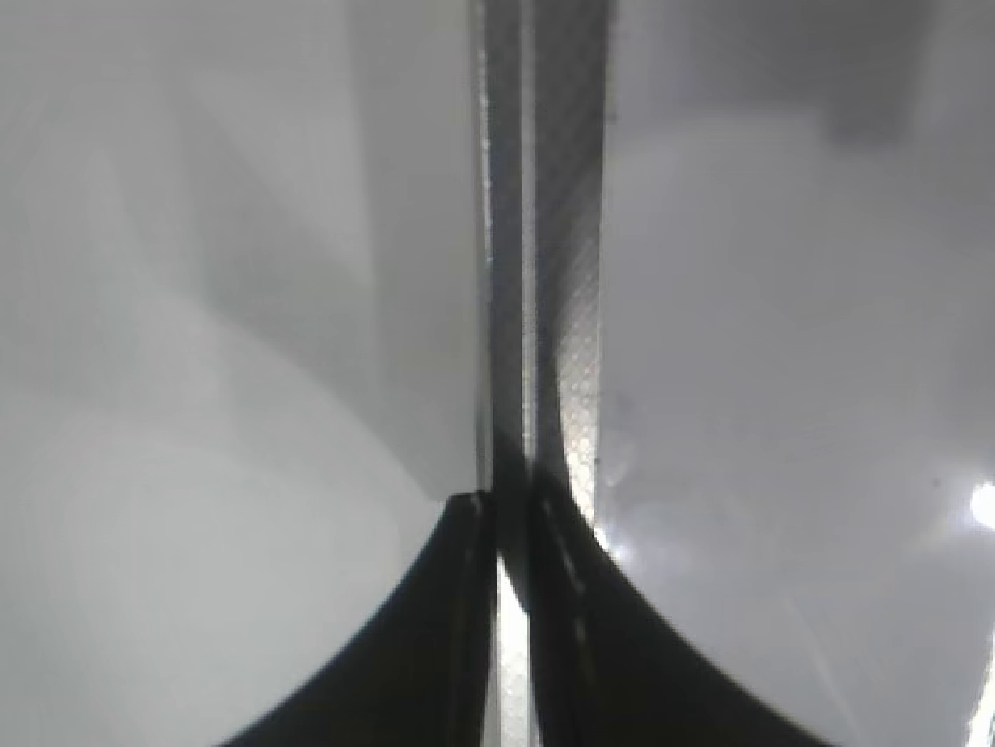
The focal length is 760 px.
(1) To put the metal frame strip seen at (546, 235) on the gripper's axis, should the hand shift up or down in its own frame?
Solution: Up
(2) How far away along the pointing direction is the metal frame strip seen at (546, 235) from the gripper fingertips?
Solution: Approximately 1.2 cm
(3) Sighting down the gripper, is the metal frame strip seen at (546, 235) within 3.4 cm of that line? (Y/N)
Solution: N
